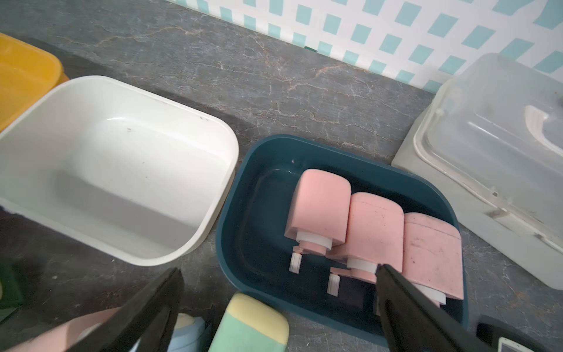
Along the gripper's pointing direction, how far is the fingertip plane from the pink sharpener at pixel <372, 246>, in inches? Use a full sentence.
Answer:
Ignoring sideways offset, the pink sharpener at pixel <372, 246> is ahead of the fingertips along the approach axis by 2.9 in.
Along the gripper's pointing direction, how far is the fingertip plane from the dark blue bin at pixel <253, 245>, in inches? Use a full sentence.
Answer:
Ignoring sideways offset, the dark blue bin at pixel <253, 245> is ahead of the fingertips along the approach axis by 4.7 in.
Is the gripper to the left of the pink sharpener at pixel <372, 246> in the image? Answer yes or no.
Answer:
yes
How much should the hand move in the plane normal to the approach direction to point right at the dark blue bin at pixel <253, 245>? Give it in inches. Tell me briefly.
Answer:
Go 1.2 in left and 3.9 in down.
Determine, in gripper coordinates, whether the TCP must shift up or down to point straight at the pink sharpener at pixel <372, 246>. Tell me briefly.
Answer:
It's down in the gripper's frame.
